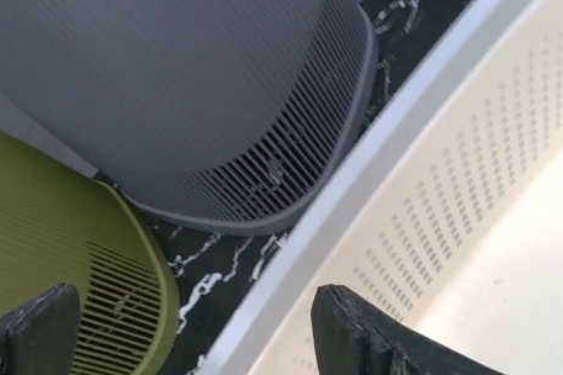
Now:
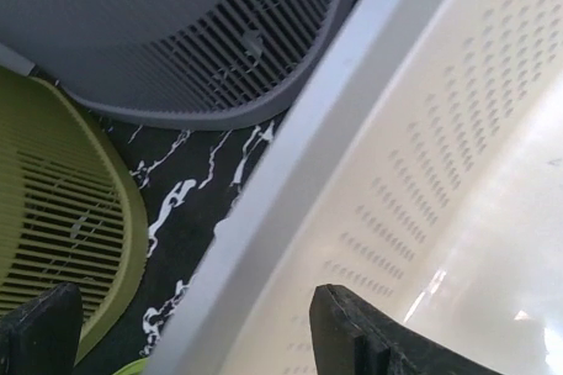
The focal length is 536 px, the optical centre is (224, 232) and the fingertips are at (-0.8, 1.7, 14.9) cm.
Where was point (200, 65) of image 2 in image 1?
[231, 187]
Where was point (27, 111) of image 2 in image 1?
[93, 209]
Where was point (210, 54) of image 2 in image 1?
[239, 180]
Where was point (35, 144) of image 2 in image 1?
[93, 234]
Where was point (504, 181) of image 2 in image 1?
[458, 294]
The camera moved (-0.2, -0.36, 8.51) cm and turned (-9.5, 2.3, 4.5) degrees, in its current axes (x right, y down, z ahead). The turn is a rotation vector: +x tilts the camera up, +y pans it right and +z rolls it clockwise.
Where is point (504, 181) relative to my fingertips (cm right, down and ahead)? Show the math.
Match in image 1: (458, 294)
Lens distortion: small
With the camera's turn undone = (458, 294) rotated by (9.5, -2.3, -4.5) degrees = (433, 187)
Parallax in x = 433 - 504 = -71 px
Pixels from centre = 433 - 224 = 209 px
Depth = (focal length · move right - pixels from centre · move ahead) / parallax = (536 · (-0.2) - 209 · 8.51) / (-71) = (-107.2 - 1778.59) / (-71) = -1885.79 / (-71) = 26.6 cm
Right of the camera = (x - centre x) · depth / focal length = (504 - 224) · 26.6 / 536 = 13.9 cm
Down from the camera = (y - centre y) · depth / focal length = (181 - 232) · 26.6 / 536 = -2.5 cm
From the fingertips = (right, down, depth) - fingertips = (13.9, -2.5, 26.6) - (-0.8, 1.7, 14.9) = (14.7, -4.2, 11.7) cm
Would closing now pinch that exact spot? no
